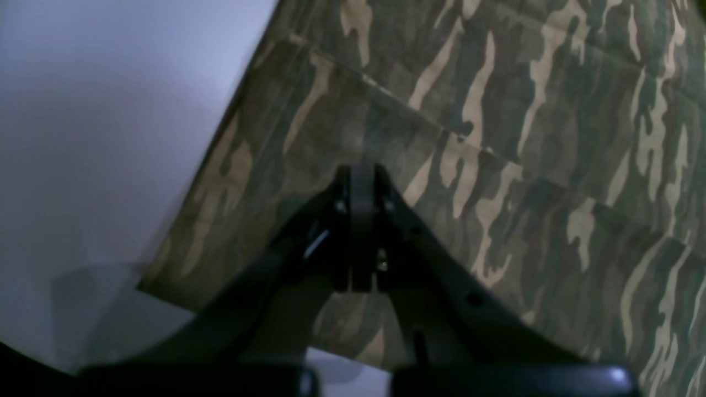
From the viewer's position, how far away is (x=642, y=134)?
0.204 m

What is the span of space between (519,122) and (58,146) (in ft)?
0.855

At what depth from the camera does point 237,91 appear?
165mm

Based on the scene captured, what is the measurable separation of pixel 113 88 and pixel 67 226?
7.5 centimetres

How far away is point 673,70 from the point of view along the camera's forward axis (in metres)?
0.213

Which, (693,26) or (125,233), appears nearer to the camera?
(125,233)

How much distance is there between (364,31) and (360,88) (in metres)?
0.036

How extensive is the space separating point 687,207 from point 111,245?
1.178 feet

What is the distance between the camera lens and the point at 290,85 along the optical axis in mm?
170

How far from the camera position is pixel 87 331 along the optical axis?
0.145 metres

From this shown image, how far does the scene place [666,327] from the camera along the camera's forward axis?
0.197 meters

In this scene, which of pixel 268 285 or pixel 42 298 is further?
pixel 42 298

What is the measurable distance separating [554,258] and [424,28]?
6.47 inches

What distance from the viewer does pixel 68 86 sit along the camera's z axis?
15.5 cm

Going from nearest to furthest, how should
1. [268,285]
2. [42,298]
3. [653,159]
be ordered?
1. [268,285]
2. [42,298]
3. [653,159]

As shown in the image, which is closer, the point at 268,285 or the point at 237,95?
the point at 268,285

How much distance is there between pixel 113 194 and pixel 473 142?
0.201m

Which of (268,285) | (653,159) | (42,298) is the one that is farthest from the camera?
(653,159)

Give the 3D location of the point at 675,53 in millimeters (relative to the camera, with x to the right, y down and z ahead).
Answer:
(233, -109, 215)

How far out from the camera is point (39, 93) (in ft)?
0.502

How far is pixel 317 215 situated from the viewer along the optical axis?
0.290ft

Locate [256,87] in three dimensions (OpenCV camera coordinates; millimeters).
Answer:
(-57, -64, 167)

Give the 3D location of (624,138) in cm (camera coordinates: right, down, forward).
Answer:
(18.1, -4.3, 20.2)
